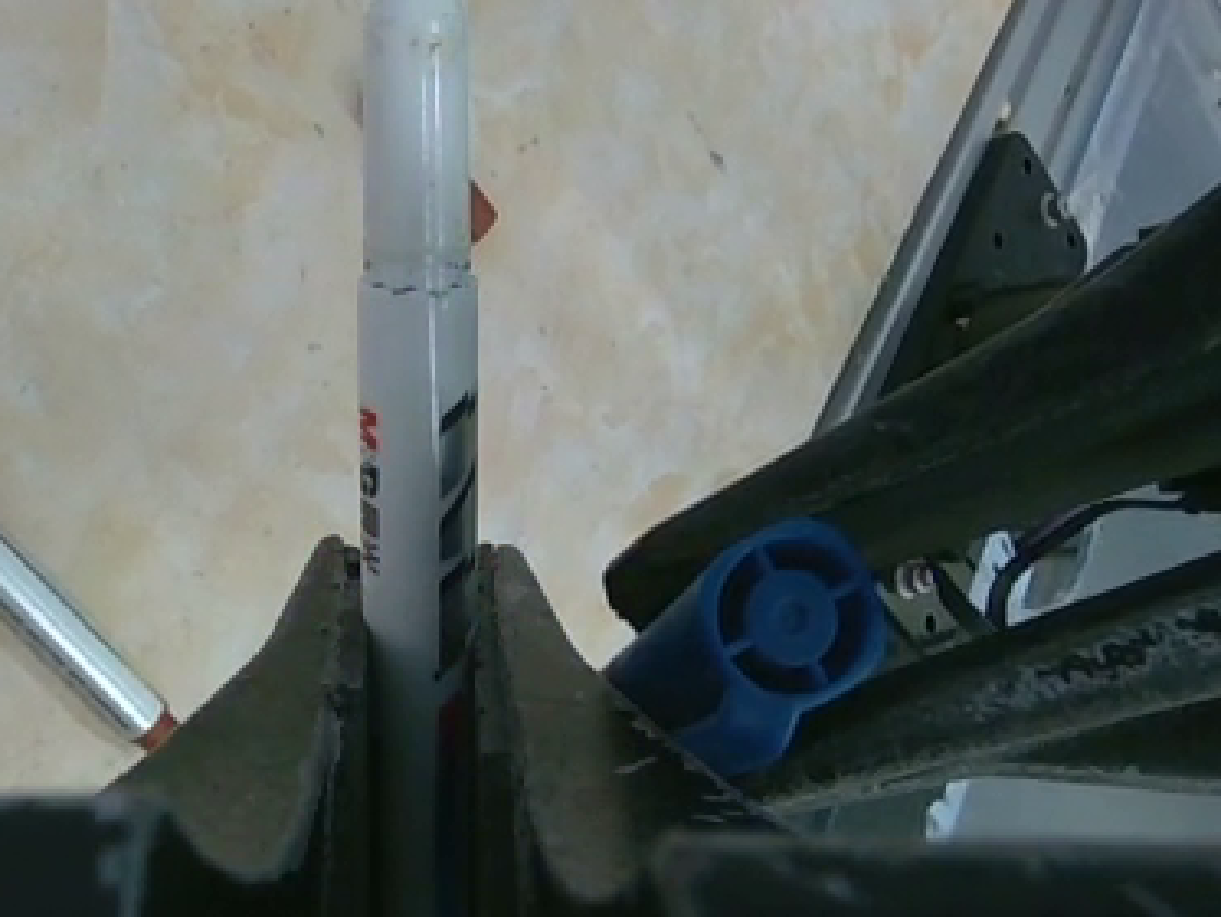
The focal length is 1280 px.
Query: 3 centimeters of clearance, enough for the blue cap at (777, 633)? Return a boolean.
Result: true
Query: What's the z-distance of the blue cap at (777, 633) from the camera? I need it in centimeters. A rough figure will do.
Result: 8 centimeters
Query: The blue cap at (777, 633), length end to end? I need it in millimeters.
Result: 18 millimeters
